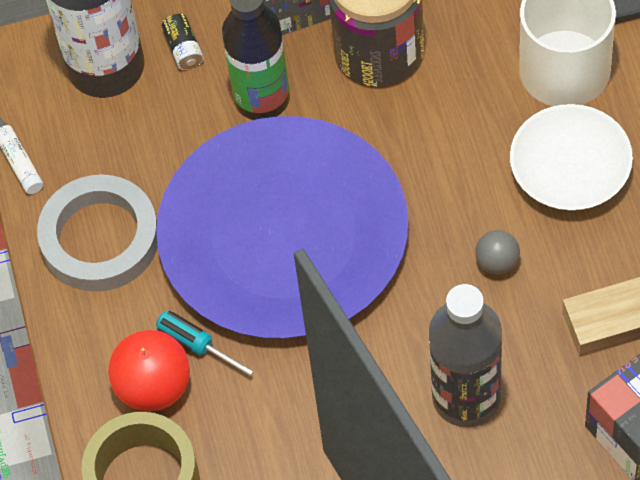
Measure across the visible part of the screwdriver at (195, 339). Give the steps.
Actual span ≈ 10.0 cm
Edge pixels: (158, 317), (251, 374)
Span in the image = √((251 − 158)² + (374 − 317)²) = 109 px
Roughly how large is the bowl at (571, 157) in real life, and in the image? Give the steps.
Actual span ≈ 11.1 cm
Edge pixels: (510, 157), (631, 157)
Span in the image = 631 − 510 = 121 px
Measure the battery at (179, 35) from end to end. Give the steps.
Actual span ≈ 5.6 cm
Edge pixels: (171, 15), (193, 67)
Span in the image = √((193 − 171)² + (67 − 15)²) = 56 px
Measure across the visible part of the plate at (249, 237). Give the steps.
Actual span ≈ 23.2 cm
Edge pixels: (164, 269), (399, 182)
Span in the image = √((399 − 164)² + (269 − 182)²) = 251 px
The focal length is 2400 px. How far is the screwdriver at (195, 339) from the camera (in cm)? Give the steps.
Distance = focal length × actual span ÷ span in the image = 2400 × 10.0 ÷ 109 = 220.2 cm
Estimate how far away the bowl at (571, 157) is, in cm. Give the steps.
Distance = focal length × actual span ÷ span in the image = 2400 × 11.1 ÷ 121 = 220.2 cm
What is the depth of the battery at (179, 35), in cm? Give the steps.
Distance = focal length × actual span ÷ span in the image = 2400 × 5.6 ÷ 56 = 240.0 cm
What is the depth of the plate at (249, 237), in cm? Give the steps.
Distance = focal length × actual span ÷ span in the image = 2400 × 23.2 ÷ 251 = 221.8 cm
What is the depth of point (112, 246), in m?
2.23
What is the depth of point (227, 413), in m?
2.14
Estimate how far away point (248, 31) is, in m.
2.17
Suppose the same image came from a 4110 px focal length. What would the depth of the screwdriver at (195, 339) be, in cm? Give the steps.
Distance = focal length × actual span ÷ span in the image = 4110 × 10.0 ÷ 109 = 377.1 cm
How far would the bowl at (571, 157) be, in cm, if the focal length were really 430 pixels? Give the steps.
Distance = focal length × actual span ÷ span in the image = 430 × 11.1 ÷ 121 = 39.4 cm
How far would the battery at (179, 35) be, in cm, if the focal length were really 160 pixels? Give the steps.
Distance = focal length × actual span ÷ span in the image = 160 × 5.6 ÷ 56 = 16.0 cm
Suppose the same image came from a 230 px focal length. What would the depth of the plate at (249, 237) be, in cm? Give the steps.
Distance = focal length × actual span ÷ span in the image = 230 × 23.2 ÷ 251 = 21.3 cm
